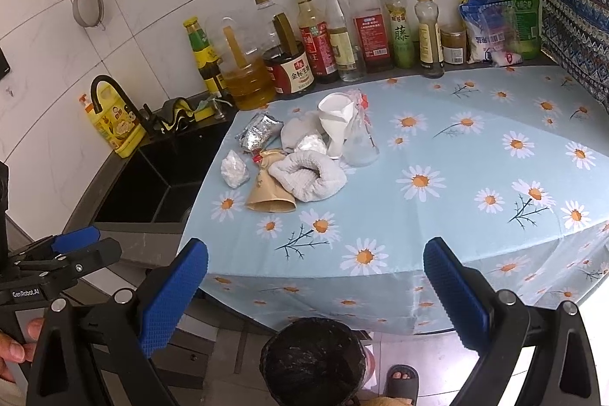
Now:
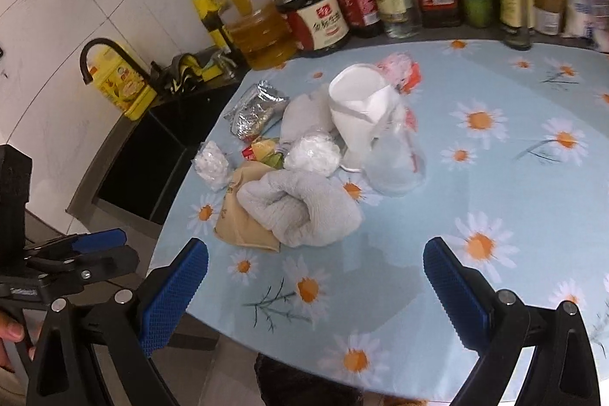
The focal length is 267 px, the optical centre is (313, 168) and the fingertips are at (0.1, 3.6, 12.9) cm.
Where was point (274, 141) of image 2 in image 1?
[276, 149]
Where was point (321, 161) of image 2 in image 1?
[318, 149]
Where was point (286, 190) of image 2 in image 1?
[302, 162]
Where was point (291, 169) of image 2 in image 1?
[303, 150]
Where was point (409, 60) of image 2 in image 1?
[360, 93]
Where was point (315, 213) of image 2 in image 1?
[323, 170]
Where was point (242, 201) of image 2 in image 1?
[273, 173]
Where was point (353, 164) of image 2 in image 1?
[335, 153]
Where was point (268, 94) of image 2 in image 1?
[269, 119]
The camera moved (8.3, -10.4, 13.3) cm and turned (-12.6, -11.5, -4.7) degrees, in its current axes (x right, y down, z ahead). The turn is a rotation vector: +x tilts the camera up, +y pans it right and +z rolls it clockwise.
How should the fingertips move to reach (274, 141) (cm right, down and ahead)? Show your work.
Match in image 1: (276, 149)
Lens distortion: small
Without the rotation = (276, 149) rotated by (12.6, 11.5, 4.7) degrees = (334, 87)
Parallax in x = 334 - 274 = 60 px
Pixels from centre = 334 - 313 = 21 px
Depth = (focal length * move right - pixels from centre * move ahead) / parallax = (267 * 8.3 - 21 * 13.3) / 60 = (2216.1 - 279.3) / 60 = 1936.8 / 60 = 32.3 cm
Right of the camera = (x - centre x) * depth / focal length = (274 - 313) * 32.3 / 267 = -4.7 cm
Down from the camera = (y - centre y) * depth / focal length = (141 - 168) * 32.3 / 267 = -3.3 cm
From the fingertips = (right, down, depth) - fingertips = (-4.7, -3.3, 32.3) - (0.1, 3.6, 12.9) = (-4.8, -6.9, 19.4) cm
Would the fingertips close on that exact spot? no
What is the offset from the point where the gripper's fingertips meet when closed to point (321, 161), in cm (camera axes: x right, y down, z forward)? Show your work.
Match in image 1: (318, 149)
Lens distortion: small
Without the rotation = (318, 149) rotated by (12.6, 11.5, 4.7) degrees = (378, 89)
Parallax in y = 89 - 161 = -72 px
Pixels from centre = 89 - 168 = -79 px
Depth = (focal length * move down - pixels from centre * move ahead) / parallax = (267 * (-10.4) - (-79) * 13.3) / (-72) = (-2776.8 - (-1050.7)) / (-72) = -1726.1 / (-72) = 24.0 cm
Right of the camera = (x - centre x) * depth / focal length = (321 - 313) * 24.0 / 267 = 0.7 cm
Down from the camera = (y - centre y) * depth / focal length = (161 - 168) * 24.0 / 267 = -0.6 cm
From the fingertips = (right, down, depth) - fingertips = (0.7, -0.6, 24.0) - (0.1, 3.6, 12.9) = (0.6, -4.2, 11.1) cm
Would the fingertips close on that exact spot? no
